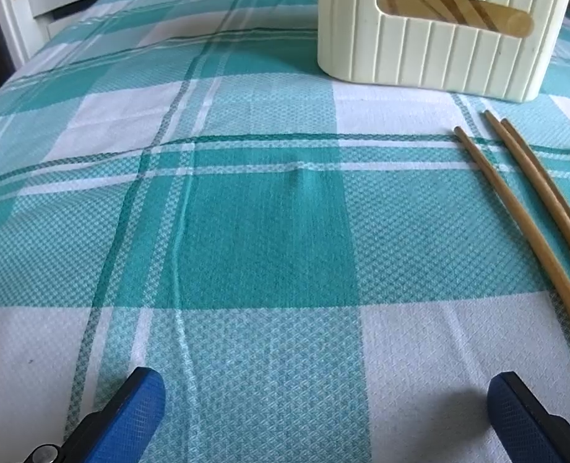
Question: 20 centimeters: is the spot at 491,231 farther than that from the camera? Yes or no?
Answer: No.

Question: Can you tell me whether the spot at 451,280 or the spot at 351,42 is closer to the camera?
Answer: Comparing how far the spot at 451,280 and the spot at 351,42 are from the camera, the nearer is the spot at 451,280.

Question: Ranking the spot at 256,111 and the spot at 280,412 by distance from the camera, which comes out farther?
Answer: Between the spot at 256,111 and the spot at 280,412, the greater distance from the camera belongs to the spot at 256,111.

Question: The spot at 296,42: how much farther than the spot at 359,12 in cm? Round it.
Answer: Relative to the spot at 359,12, the spot at 296,42 is further back by 9 centimeters.

